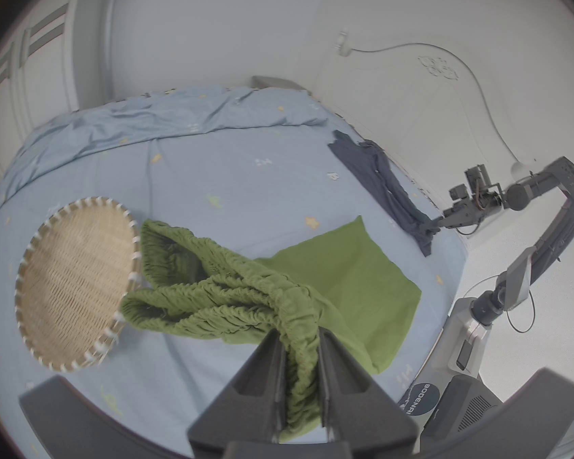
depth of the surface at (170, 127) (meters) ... 0.47
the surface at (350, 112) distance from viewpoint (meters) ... 0.97
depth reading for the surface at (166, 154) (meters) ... 0.42
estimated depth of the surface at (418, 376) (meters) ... 0.23
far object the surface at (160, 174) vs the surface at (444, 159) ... surface at (444, 159)
